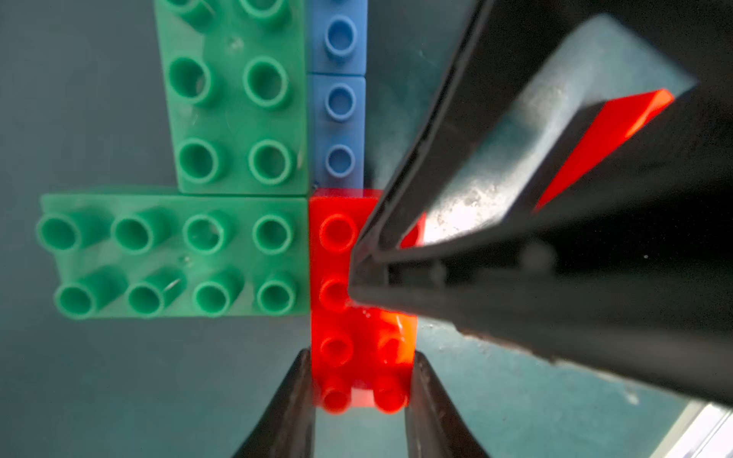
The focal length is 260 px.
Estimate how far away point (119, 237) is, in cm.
6.3
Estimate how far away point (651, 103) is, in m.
0.09
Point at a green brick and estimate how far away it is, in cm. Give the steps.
Pixel: (161, 253)
Endpoints: (171, 190), (174, 316)
Apparent size = √((174 - 171)² + (316 - 190)²) = 126 px
Actual size ≈ 3.4 cm
Distance from the camera = focal length · actual size / apparent size = 260 · 3.4 / 126 = 7.0 cm
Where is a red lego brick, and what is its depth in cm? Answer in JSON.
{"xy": [362, 339], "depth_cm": 7.8}
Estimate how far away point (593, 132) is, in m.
0.10
